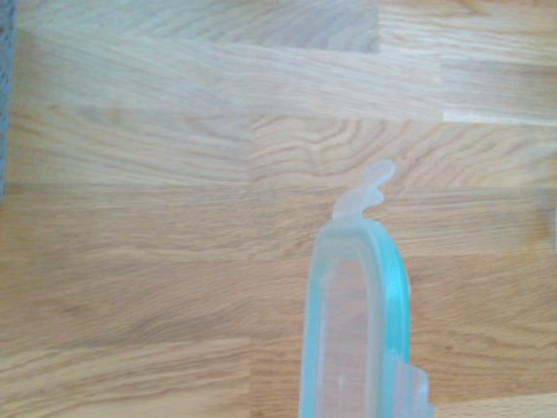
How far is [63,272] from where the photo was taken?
1.067ft

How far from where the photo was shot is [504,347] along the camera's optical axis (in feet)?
1.252

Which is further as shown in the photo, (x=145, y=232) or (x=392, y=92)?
(x=392, y=92)

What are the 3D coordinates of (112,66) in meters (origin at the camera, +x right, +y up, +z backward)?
(-0.116, 0.098, -0.352)

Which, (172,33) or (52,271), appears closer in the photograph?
(52,271)

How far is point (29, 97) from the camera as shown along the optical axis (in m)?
0.337

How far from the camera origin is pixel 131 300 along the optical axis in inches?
13.04

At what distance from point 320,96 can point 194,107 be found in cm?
9.2

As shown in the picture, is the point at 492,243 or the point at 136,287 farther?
the point at 492,243

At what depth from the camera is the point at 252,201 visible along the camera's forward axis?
35.9 cm

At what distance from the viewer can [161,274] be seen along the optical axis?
338 millimetres

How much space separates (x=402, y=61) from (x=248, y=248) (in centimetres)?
18.9

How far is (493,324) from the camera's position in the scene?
0.383 meters

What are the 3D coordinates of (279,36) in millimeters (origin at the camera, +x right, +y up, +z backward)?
(-5, 129, -384)

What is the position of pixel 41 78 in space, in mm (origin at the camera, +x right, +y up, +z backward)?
(-158, 86, -341)

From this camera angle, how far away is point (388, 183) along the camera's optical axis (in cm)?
38.4

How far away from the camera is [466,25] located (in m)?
0.422

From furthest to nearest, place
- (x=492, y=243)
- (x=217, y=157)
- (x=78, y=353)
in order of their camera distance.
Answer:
(x=492, y=243) > (x=217, y=157) > (x=78, y=353)

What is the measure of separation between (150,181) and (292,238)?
0.337 feet

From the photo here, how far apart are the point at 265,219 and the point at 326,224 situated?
0.043 m

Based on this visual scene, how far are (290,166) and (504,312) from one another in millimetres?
190

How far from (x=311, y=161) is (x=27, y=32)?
0.675 ft

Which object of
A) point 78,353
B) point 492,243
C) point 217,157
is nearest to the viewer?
point 78,353
